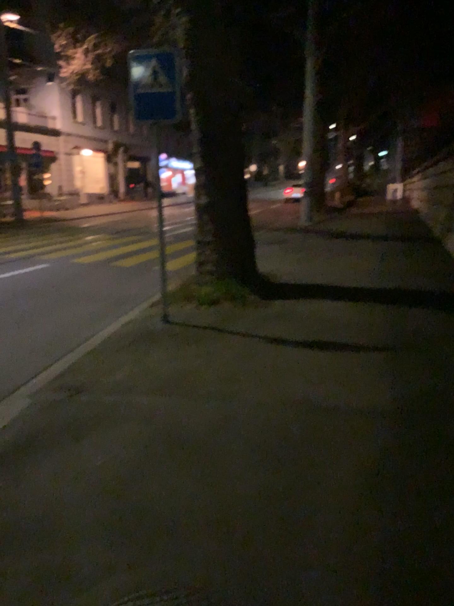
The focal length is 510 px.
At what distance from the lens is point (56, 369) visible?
470cm

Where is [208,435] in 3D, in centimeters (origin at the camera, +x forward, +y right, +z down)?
(329, -12, 90)

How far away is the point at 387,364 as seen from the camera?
4.38 meters

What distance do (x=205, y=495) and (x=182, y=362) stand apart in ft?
7.00

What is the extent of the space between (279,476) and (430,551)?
858mm

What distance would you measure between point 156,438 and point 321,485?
113cm

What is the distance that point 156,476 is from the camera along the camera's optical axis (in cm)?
285

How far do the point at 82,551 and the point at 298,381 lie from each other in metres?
2.29

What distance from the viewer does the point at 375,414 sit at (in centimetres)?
347

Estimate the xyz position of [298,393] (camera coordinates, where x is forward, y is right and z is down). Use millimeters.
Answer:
(3918, 554, 744)

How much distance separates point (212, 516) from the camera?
2.49 m

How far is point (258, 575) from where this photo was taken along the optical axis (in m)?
2.09

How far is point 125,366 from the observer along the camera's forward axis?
4672 mm

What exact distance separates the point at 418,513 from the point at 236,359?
2.50 metres

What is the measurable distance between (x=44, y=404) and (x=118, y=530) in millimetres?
1772

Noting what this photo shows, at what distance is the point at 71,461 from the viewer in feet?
9.97

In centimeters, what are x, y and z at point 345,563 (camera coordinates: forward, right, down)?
(214, 50, 112)

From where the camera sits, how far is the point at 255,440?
3203 mm
